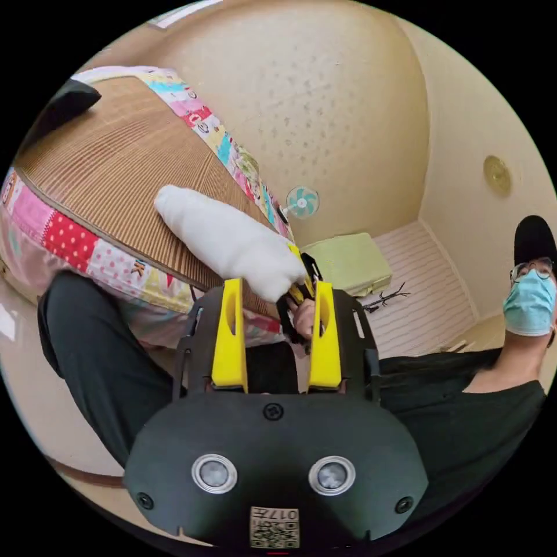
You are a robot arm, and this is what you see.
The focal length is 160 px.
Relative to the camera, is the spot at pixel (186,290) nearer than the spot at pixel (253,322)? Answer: yes
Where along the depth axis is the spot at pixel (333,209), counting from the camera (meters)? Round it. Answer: Approximately 1.9 m.
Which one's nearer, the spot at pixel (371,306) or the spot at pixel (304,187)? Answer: It's the spot at pixel (304,187).
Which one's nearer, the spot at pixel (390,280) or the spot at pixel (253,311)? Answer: The spot at pixel (253,311) sits closer.
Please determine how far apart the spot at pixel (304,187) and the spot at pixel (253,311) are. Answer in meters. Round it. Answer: They're about 1.5 m apart.
